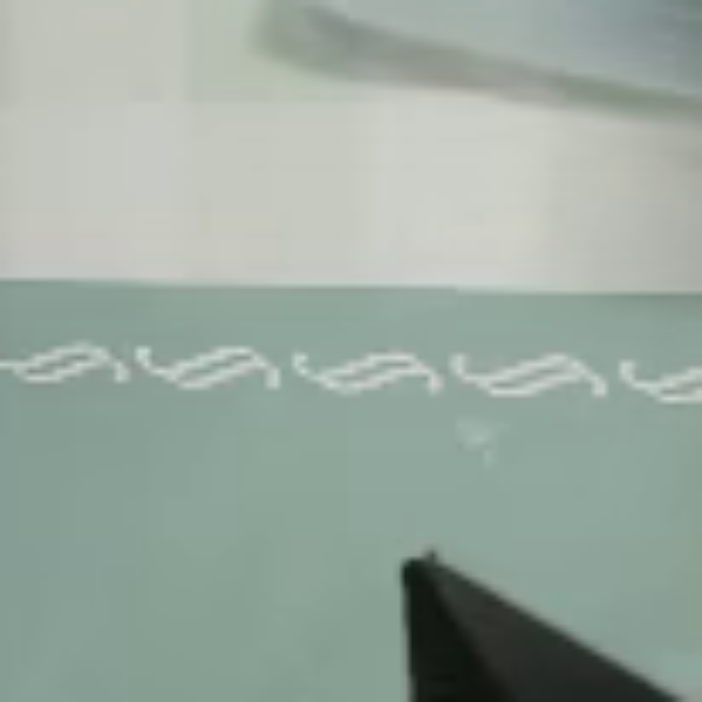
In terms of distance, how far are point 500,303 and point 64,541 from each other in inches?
4.66

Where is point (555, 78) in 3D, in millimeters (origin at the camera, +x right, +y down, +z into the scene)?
(45, -61, 355)

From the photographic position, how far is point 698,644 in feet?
1.222

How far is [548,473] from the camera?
14.49 inches

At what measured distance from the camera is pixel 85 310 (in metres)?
0.368

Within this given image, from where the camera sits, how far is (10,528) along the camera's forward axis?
37.6cm

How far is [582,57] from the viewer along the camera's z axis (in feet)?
1.164

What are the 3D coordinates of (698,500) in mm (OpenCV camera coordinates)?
(77, 34, 368)

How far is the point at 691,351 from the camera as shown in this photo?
36.3 cm

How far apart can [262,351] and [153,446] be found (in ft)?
0.115

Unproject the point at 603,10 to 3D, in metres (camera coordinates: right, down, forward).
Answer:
(0.055, -0.075, 0.353)

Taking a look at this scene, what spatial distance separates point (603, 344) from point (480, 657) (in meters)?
0.201

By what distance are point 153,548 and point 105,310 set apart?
0.193ft

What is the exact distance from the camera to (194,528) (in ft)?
1.226

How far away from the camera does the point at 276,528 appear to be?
1.222 feet

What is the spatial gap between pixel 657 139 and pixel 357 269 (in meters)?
0.072

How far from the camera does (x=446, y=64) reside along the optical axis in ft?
1.170

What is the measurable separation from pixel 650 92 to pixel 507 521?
4.02 inches
